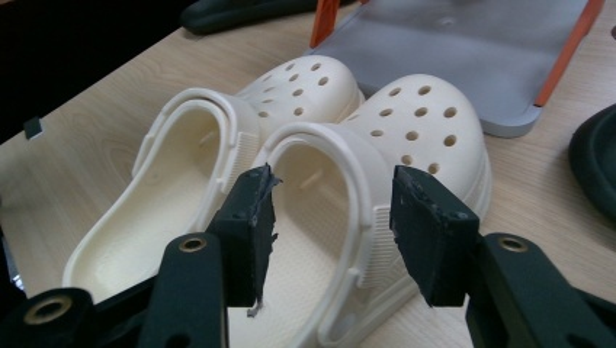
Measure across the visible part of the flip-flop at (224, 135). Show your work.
True span ≈ 23.1 cm
Opposite edges: (67, 265), (321, 56)
Span in the image = √((321 − 67)² + (265 − 56)²) = 329 px
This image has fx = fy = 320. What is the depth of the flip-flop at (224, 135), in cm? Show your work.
Distance from the camera = focal length × true span / span in the image = 320 × 23.1 / 329 = 22.5 cm
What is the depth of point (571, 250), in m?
0.19
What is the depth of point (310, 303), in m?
0.19
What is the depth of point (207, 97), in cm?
19.1
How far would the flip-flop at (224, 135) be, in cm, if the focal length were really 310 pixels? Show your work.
Distance from the camera = focal length × true span / span in the image = 310 × 23.1 / 329 = 21.8 cm
